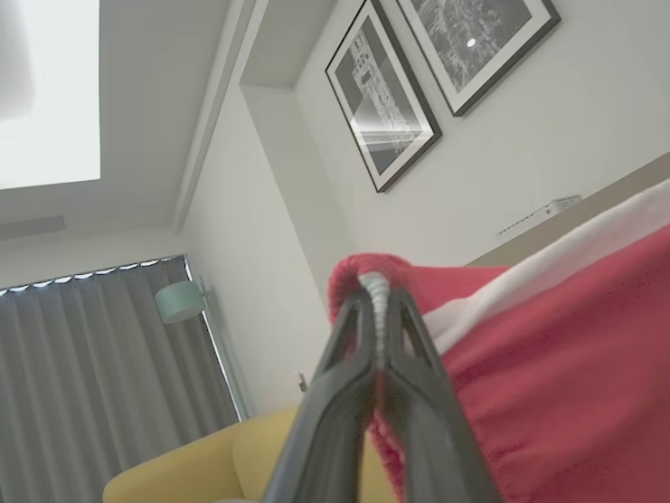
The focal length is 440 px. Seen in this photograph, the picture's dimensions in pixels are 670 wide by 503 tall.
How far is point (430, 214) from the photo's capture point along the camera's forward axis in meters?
1.613

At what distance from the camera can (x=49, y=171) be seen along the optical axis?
2629 mm

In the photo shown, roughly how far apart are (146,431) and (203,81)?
7.703 feet

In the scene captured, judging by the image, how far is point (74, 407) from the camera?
3022mm

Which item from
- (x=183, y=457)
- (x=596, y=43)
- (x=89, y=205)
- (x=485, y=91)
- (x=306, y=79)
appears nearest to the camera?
(x=596, y=43)

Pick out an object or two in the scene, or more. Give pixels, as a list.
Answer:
- garment [656, 355]

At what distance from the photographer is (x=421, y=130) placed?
4.963 feet

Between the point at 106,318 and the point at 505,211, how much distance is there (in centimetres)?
301.8

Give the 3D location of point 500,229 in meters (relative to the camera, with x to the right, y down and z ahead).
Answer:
(0.521, -0.070, 1.357)

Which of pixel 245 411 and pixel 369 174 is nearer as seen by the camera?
pixel 369 174

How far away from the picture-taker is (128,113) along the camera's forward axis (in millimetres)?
2396

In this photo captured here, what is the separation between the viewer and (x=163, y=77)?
2.236 metres

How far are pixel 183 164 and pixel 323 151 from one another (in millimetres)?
1249

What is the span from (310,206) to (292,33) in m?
0.737

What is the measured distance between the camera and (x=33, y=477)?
277.5 cm

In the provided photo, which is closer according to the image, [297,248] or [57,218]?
[297,248]

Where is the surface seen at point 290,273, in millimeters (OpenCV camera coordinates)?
(-201, 104, 2086)

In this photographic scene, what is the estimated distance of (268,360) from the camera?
2.560 meters
